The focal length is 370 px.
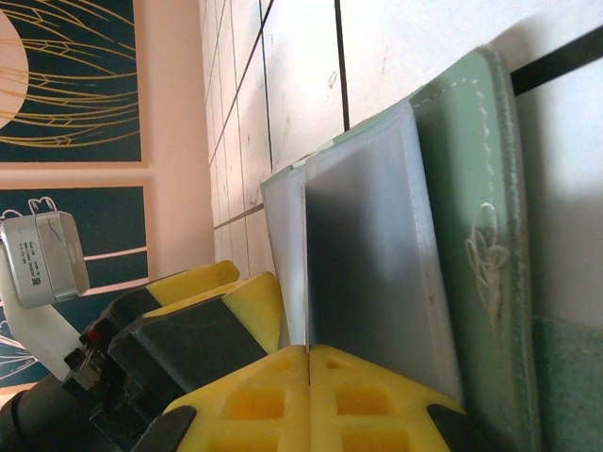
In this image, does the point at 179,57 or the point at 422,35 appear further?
the point at 179,57

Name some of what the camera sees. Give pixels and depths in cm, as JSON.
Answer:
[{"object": "green cover", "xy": [471, 187], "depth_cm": 6.1}, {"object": "dark credit card", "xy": [362, 254], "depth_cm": 10.4}]

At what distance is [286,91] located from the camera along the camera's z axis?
177mm

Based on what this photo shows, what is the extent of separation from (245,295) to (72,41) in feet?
2.20

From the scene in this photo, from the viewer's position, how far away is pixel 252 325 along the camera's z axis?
0.16m

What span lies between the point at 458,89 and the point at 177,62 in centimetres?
69.5

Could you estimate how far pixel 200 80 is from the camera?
659mm

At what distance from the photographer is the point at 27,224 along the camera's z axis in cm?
16.7

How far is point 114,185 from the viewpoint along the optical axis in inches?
24.51

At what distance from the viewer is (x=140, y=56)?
642mm

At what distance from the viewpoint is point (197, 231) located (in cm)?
64.8

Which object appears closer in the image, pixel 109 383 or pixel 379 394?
pixel 379 394

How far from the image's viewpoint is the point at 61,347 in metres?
0.18

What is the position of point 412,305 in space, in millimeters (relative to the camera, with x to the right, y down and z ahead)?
(25, 17, 83)

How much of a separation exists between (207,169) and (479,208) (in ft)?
2.08

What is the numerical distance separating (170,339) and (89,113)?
0.61 meters

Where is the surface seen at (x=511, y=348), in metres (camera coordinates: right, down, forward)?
(0.032, 0.018, 0.056)

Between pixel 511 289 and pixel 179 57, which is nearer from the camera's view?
pixel 511 289
